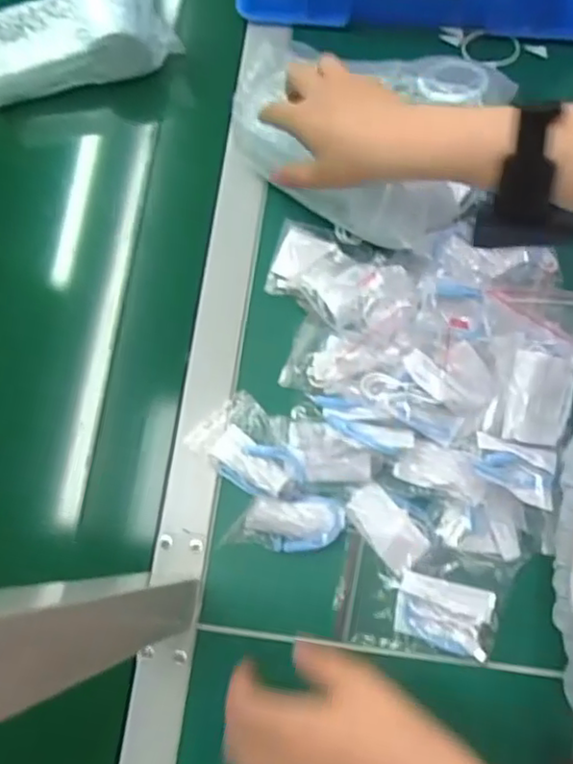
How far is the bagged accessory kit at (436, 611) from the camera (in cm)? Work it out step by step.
Opposite edges: (390, 583), (495, 610)
True size ≈ 8.4 cm
Size in pixels = √((495 - 390)² + (610 - 583)²) = 108 px
Focal length ≈ 640 px
Depth = focal length × true size / size in pixels = 640 × 8.4 / 108 = 49.8 cm
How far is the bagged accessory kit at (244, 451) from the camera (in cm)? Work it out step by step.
Opposite edges: (211, 414), (299, 489)
True size ≈ 9.3 cm
Size in pixels = √((299 - 211)² + (489 - 414)²) = 116 px
Depth = focal length × true size / size in pixels = 640 × 9.3 / 116 = 51.3 cm
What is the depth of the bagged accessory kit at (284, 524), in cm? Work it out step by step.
Opposite edges: (232, 527), (345, 527)
True size ≈ 8.8 cm
Size in pixels = 345 - 232 = 113 px
Depth = focal length × true size / size in pixels = 640 × 8.8 / 113 = 49.8 cm
